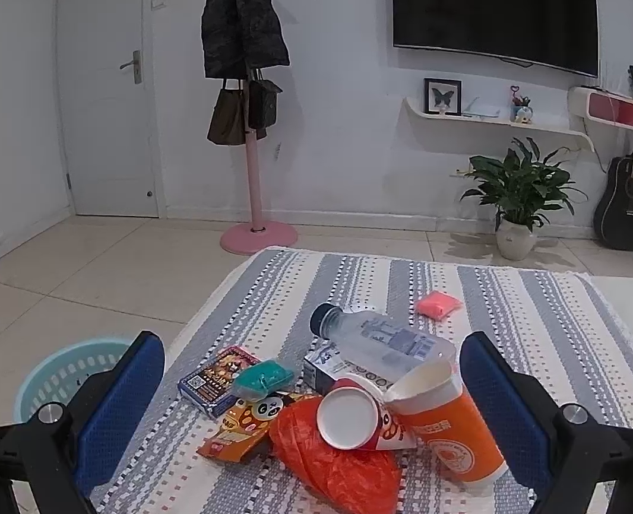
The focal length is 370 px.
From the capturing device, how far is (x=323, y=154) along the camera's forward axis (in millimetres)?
1751

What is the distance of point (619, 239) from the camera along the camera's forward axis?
149.1 cm

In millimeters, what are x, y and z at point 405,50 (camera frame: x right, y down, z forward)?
(412, -945, 1461)

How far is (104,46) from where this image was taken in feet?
5.37

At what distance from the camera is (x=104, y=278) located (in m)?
1.41

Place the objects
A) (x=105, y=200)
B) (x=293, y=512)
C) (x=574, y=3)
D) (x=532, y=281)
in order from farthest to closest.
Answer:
(x=105, y=200) → (x=574, y=3) → (x=532, y=281) → (x=293, y=512)

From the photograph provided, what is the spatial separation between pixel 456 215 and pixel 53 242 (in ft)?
7.44

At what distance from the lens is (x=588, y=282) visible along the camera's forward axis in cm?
56.2

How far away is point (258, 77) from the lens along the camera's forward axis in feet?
4.67

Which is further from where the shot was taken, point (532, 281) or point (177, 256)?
point (177, 256)

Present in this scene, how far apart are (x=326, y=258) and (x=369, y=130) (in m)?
1.18

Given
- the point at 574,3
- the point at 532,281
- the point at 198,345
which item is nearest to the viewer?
the point at 198,345

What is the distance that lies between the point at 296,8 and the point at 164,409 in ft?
5.68

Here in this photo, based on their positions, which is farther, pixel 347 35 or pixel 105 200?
pixel 105 200

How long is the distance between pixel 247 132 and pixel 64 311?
1072 millimetres

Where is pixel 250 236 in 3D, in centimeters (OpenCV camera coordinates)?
(-31.1, -9.6, 171.7)

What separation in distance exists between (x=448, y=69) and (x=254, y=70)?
883 mm

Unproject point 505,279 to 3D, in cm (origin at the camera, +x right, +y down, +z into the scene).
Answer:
(33.3, 4.3, 58.8)

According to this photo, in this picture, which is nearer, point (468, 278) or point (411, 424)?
point (411, 424)

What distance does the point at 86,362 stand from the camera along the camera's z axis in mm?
532

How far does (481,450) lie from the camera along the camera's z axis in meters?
0.24

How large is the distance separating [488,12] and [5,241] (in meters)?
2.86

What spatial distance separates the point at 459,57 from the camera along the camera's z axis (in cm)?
142.4
